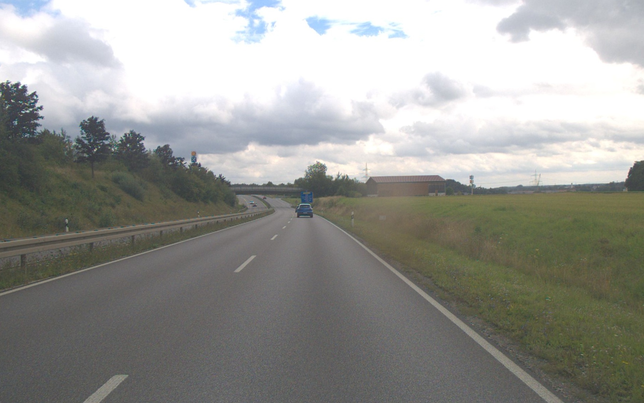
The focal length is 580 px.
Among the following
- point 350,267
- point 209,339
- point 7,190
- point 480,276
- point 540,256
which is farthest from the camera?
point 7,190

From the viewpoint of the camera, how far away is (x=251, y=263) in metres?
15.0

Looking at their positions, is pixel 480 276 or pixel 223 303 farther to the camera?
pixel 480 276

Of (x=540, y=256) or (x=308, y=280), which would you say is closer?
(x=308, y=280)

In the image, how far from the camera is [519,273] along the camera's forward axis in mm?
14604

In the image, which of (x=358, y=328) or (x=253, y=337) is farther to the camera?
(x=358, y=328)

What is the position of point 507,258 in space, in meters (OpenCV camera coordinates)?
(5.55, 1.63, 17.30)

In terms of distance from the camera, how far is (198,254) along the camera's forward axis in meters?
17.6

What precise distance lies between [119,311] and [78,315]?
552 mm

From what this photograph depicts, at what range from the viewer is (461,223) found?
2686 cm

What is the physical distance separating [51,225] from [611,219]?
127ft

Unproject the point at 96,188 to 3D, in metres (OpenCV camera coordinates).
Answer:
(-25.42, -1.35, 65.60)

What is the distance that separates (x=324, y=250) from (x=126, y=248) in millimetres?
6594

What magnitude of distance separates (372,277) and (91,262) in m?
8.07

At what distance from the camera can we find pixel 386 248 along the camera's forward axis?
1985 cm

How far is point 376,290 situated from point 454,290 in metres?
1.37

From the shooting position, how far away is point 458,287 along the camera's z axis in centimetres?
1028

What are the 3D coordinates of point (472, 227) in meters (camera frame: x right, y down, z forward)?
(6.48, 1.06, 24.92)

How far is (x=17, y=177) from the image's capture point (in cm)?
4541

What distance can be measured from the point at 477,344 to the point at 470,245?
47.1ft

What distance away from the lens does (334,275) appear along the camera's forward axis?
1244 cm

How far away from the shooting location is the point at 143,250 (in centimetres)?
1988

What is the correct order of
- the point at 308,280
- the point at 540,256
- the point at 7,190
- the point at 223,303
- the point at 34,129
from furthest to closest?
the point at 34,129, the point at 7,190, the point at 540,256, the point at 308,280, the point at 223,303
